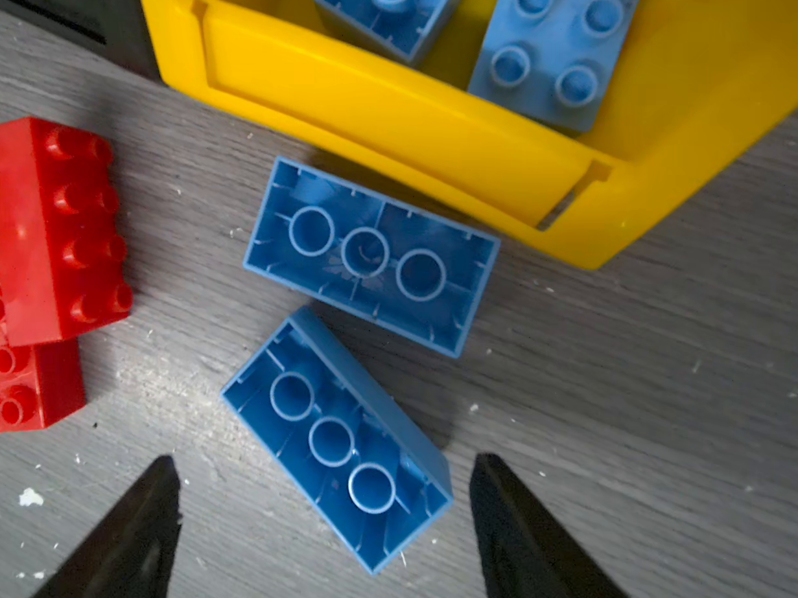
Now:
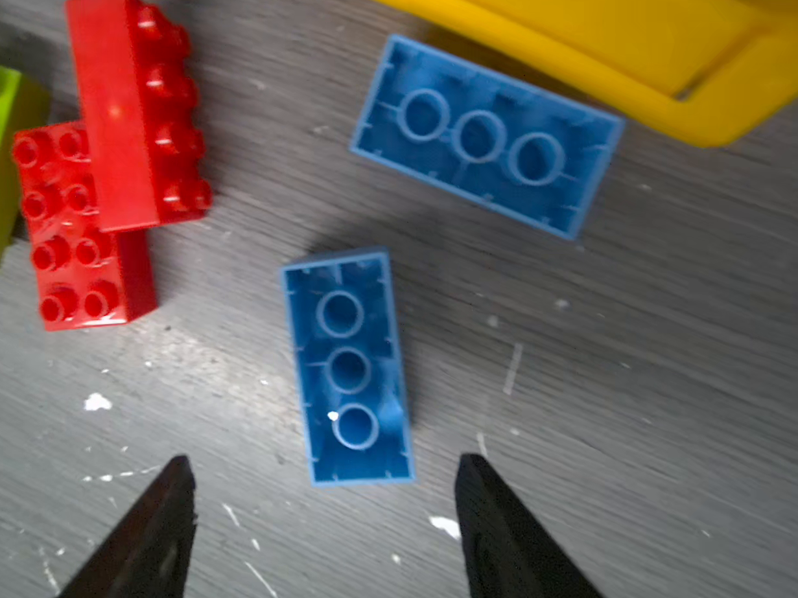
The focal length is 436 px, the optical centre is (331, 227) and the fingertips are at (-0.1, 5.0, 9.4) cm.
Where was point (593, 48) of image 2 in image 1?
[457, 179]
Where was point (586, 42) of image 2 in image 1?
[450, 173]
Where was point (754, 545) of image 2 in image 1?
out of view
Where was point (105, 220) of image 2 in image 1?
[11, 335]
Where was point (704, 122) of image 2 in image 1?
[570, 249]
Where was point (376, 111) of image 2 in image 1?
[265, 227]
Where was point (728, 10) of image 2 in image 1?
[571, 152]
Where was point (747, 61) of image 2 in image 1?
[591, 200]
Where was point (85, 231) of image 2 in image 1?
[4, 340]
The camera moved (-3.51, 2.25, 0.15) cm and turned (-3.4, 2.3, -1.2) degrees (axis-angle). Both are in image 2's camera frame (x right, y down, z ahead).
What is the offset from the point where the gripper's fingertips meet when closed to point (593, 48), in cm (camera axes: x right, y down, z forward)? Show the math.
Same point in image 1: (457, 179)
Lens distortion: small
Without the rotation = (457, 179) rotated by (3.4, -2.3, 1.2) degrees = (440, 156)
Parallax in x = 440 − 593 = -153 px
Pixels from centre = 440 − 331 = 109 px
Depth = (focal length × move right − pixels from centre × move ahead) ÷ parallax = (436 × (-3.51) − 109 × 0.15) ÷ (-153) = (-1530.36 − 16.35) ÷ (-153) = -1546.71 ÷ (-153) = 10.1 cm
Right of the camera ≈ 6.1 cm
Down from the camera ≈ -3.9 cm
Offset = (right, down, depth) − fingertips = (6.1, -3.9, 10.1) − (-0.1, 5.0, 9.4) = (6.2, -8.9, 0.7) cm
If I closed now, would that point be between the fingertips? no
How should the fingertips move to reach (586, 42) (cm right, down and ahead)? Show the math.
Same point in image 1: (450, 173)
Lens distortion: small
Without the rotation = (450, 173) rotated by (3.4, -2.3, 1.2) degrees = (434, 150)
Parallax in x = 434 − 586 = -152 px
Pixels from centre = 434 − 331 = 103 px
Depth = (focal length × move right − pixels from centre × move ahead) ÷ parallax = (436 × (-3.51) − 103 × 0.15) ÷ (-152) = (-1530.36 − 15.45) ÷ (-152) = -1545.81 ÷ (-152) = 10.2 cm
Right of the camera ≈ 6.0 cm
Down from the camera ≈ -4.1 cm
Offset = (right, down, depth) − fingertips = (6.0, -4.1, 10.2) − (-0.1, 5.0, 9.4) = (6.1, -9.1, 0.8) cm
If I closed now, would that point be between the fingertips? no
